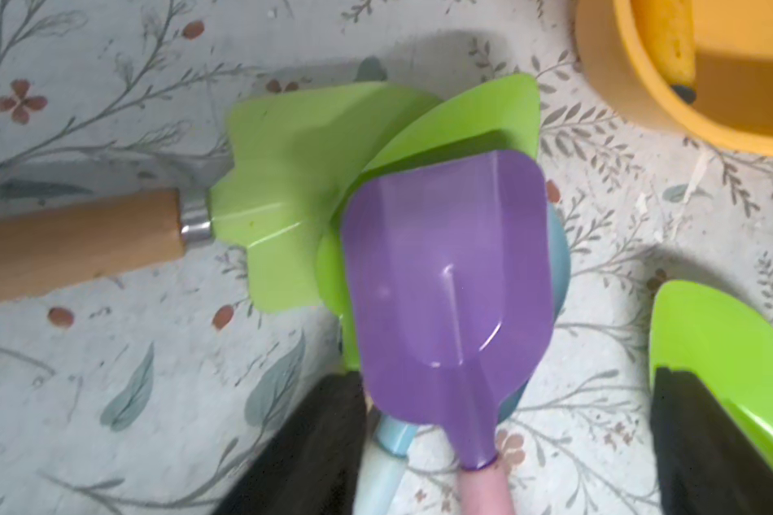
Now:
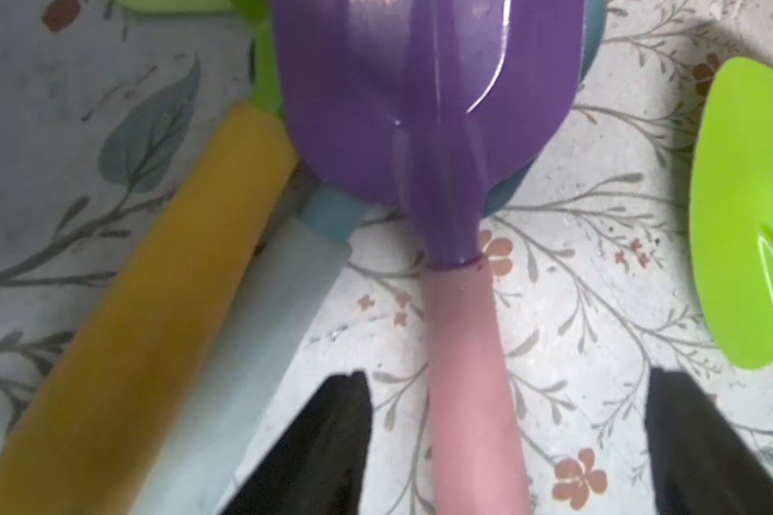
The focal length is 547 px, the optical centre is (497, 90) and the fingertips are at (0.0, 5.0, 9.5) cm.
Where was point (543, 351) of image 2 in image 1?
out of view
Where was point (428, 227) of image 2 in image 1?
[458, 440]
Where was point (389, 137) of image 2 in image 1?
[430, 381]
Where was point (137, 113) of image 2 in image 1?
[267, 375]
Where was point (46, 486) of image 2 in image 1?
out of view
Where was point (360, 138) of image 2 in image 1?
[411, 386]
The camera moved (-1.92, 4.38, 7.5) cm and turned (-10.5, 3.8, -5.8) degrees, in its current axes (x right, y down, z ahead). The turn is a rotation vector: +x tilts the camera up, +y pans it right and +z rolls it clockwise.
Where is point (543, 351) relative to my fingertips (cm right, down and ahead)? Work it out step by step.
Same point in image 1: out of view, so can't triangulate
Estimated depth ≈ 15.8 cm
Right of the camera ≈ 1.3 cm
Down from the camera ≈ 7.1 cm
Offset = (right, down, depth) - fingertips = (1.3, 7.1, 15.8) - (0.0, 5.0, 9.5) = (1.3, 2.1, 6.3) cm
Between the fingers? no
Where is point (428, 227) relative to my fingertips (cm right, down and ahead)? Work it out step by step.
Same point in image 1: (458, 440)
Lens distortion: small, but non-square pixels can throw off triangulation
Estimated depth ≈ 12.1 cm
Right of the camera ≈ -1.5 cm
Down from the camera ≈ 2.8 cm
Offset = (right, down, depth) - fingertips = (-1.5, 2.8, 12.1) - (0.0, 5.0, 9.5) = (-1.5, -2.2, 2.6) cm
Between the fingers? no
